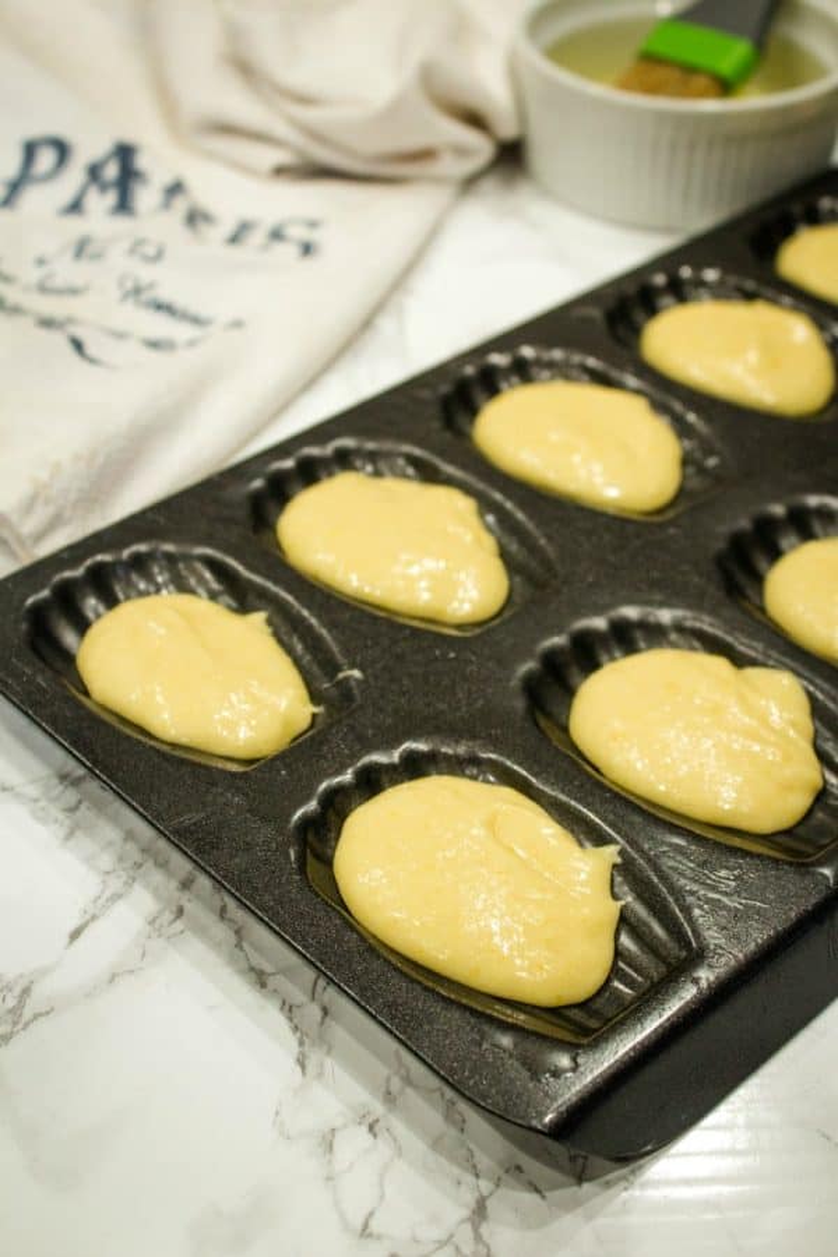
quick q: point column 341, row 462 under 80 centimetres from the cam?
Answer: yes
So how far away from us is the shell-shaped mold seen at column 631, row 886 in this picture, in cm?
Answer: Somewhere near 36.9 centimetres.
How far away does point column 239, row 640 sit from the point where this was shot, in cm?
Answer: 41.1 centimetres from the camera.
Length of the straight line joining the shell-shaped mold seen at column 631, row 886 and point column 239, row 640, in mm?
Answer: I'd say 96 millimetres.
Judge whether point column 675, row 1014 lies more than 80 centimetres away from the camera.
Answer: no
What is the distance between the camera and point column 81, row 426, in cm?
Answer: That's 46.4 centimetres.
